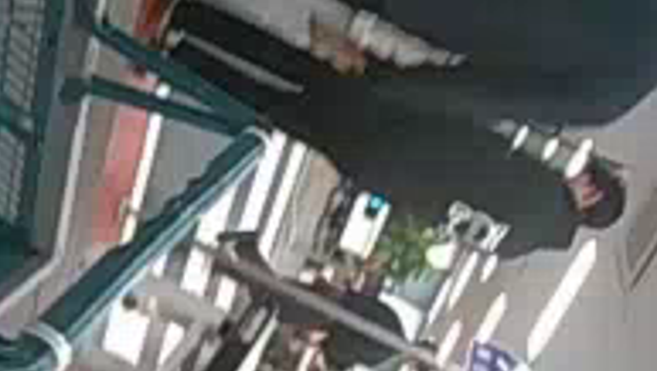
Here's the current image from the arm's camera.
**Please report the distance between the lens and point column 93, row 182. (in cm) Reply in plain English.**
The estimated depth of point column 93, row 182 from the camera is 86.3 cm.

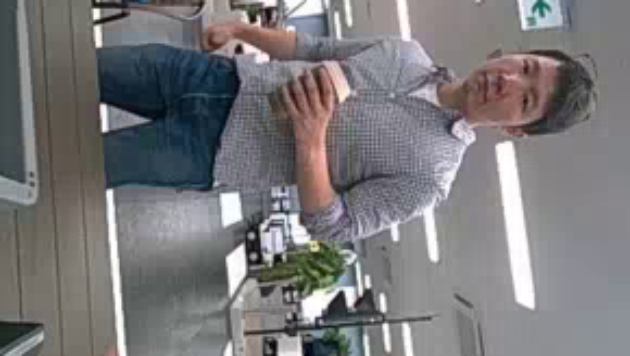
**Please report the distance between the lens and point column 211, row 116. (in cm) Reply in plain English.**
The estimated depth of point column 211, row 116 from the camera is 104.7 cm.

